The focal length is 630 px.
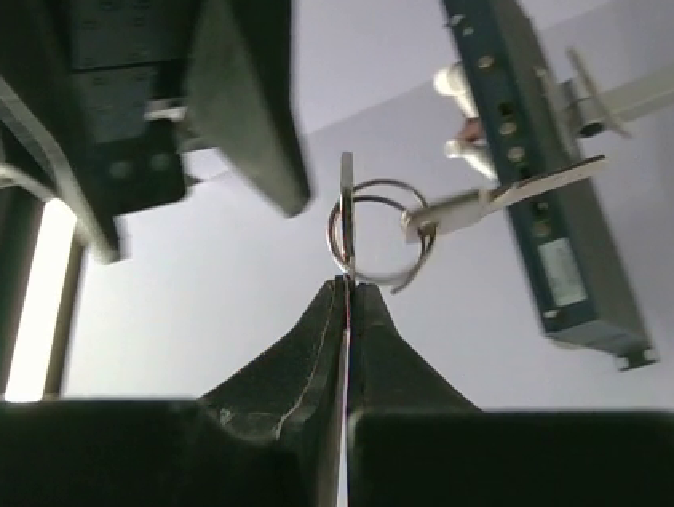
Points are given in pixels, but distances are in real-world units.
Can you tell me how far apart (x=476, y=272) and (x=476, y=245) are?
4.0 centimetres

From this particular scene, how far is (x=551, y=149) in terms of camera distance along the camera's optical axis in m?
0.516

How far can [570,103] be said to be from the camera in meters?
0.617

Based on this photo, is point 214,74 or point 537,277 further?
point 537,277

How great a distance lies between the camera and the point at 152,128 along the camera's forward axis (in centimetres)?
26.1

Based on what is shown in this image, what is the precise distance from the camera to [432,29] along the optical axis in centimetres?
93.0

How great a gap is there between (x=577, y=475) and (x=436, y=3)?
3.094ft

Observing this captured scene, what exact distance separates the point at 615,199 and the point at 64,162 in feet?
2.522

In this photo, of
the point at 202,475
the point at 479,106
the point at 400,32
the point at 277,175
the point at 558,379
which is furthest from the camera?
the point at 400,32

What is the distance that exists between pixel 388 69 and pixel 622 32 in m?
0.359

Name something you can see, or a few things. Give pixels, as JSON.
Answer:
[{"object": "key", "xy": [345, 187]}]

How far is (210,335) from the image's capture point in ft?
3.378

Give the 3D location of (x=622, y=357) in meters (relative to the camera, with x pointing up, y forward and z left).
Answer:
(-0.118, 0.696, -0.325)

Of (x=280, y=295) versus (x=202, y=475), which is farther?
(x=280, y=295)

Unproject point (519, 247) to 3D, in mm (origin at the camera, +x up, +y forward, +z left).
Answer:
(5, 489, -145)

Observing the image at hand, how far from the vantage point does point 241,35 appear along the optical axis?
17.1 centimetres

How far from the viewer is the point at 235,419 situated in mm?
73

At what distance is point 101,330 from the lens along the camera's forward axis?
3.799 ft
